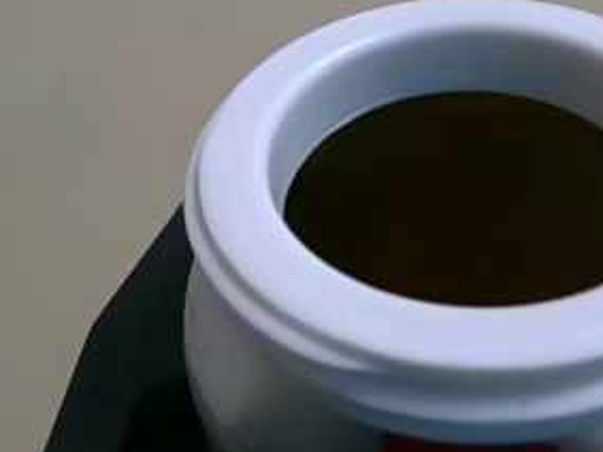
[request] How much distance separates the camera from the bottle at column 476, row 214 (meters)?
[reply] 0.098 m
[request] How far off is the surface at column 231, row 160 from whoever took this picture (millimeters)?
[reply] 80 mm
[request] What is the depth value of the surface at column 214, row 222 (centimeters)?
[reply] 7.5 cm
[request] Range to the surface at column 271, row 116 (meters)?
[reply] 0.083 m
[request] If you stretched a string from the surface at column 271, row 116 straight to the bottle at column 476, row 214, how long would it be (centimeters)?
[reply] 3.0 cm
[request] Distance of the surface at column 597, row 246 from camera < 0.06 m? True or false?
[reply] False
